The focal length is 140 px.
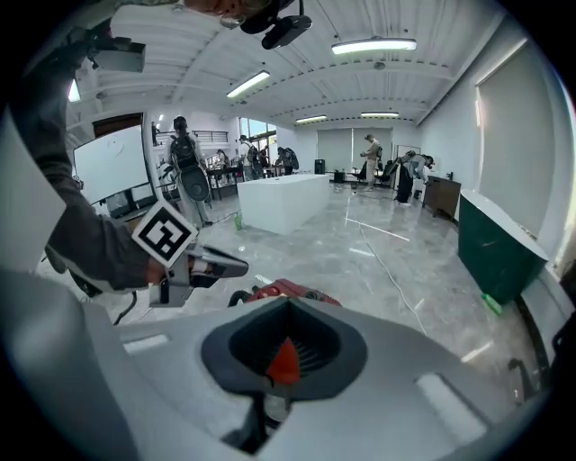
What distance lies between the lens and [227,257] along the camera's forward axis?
24.0 cm

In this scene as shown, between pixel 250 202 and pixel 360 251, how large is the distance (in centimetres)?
132.9

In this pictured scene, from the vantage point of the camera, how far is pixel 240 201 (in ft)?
5.632

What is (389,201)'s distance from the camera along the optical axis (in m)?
2.807

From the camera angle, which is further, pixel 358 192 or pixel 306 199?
pixel 358 192

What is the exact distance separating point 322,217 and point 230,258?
1.853 meters

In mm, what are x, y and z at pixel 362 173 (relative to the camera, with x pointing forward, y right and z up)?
(4827, 2963, 2333)

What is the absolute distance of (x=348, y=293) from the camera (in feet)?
2.533

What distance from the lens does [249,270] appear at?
3.345ft

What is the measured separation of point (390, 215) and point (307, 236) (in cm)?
160.6

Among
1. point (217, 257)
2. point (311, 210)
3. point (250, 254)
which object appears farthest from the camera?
point (311, 210)

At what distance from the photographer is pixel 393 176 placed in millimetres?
4520

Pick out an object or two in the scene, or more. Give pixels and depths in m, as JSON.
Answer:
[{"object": "vacuum", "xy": [291, 291], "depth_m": 0.334}]

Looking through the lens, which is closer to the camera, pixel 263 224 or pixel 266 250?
pixel 266 250

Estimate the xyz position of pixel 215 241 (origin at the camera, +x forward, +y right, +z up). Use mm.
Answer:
(1470, -853, -123)

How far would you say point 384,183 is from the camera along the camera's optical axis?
193.18 inches

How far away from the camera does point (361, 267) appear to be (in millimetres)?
966

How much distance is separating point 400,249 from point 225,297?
5.165 feet
